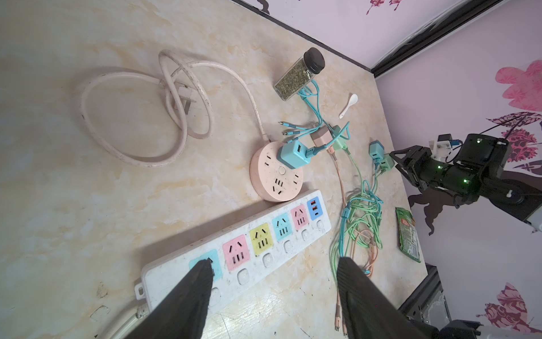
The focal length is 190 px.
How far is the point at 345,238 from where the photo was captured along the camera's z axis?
0.442 m

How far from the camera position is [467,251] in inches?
24.09

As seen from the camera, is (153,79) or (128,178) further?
(153,79)

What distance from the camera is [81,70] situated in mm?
229

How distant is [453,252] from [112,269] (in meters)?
0.905

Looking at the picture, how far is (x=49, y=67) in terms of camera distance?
0.213 meters

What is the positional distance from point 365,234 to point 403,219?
0.699ft

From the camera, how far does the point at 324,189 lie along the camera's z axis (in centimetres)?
43.6

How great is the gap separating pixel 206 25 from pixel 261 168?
26.7cm

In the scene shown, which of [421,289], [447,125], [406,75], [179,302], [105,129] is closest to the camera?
[179,302]

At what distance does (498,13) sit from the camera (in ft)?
1.721

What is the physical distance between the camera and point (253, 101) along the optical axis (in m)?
0.332

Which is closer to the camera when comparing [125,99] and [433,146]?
[125,99]

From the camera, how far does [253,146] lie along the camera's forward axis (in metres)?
0.349

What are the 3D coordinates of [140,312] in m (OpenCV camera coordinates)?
(-0.135, 0.138, 0.206)

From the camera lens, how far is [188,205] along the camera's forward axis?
0.876ft

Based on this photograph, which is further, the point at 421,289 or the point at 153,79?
the point at 421,289

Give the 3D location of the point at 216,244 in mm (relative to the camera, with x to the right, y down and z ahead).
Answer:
(-69, 89, 249)

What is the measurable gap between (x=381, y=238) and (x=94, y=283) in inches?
23.01

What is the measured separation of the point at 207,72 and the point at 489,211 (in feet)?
2.788

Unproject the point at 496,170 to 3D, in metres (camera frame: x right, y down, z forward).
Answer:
(0.451, 0.002, 0.374)

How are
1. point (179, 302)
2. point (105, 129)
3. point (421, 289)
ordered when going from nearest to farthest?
point (179, 302) < point (105, 129) < point (421, 289)

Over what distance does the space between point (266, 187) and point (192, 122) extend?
0.492ft
